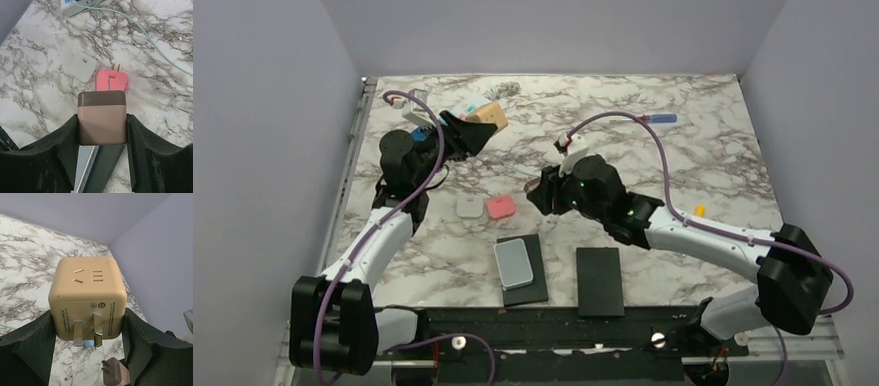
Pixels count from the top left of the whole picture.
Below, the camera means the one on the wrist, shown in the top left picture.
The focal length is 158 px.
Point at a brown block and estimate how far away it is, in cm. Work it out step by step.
Position in the image: (102, 116)
Edge pixels: (101, 90), (103, 144)
Size in pixels = sqrt((103 - 101)^2 + (144 - 90)^2) = 54 px
True size: about 4.3 cm
Depth = focal length * true size / size in pixels = 158 * 4.3 / 54 = 12.6 cm
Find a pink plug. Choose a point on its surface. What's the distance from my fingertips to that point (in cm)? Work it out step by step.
Where the fingertips would meet: at (106, 118), depth: about 14.9 cm
Pink plug: at (111, 80), depth: about 31.9 cm
Ahead = object depth - fingertip depth = 31.9 - 14.9 = 17.0 cm
Right of the fingertips: about 0.4 cm
Down from the fingertips: about -5.4 cm
Total distance = sqrt(ahead^2 + right^2 + down^2) = sqrt(17.0^2 + 0.4^2 + (-5.4)^2) = 17.8 cm
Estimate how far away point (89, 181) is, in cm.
27.6
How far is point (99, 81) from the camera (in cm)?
32.7
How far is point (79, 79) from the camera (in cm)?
34.3
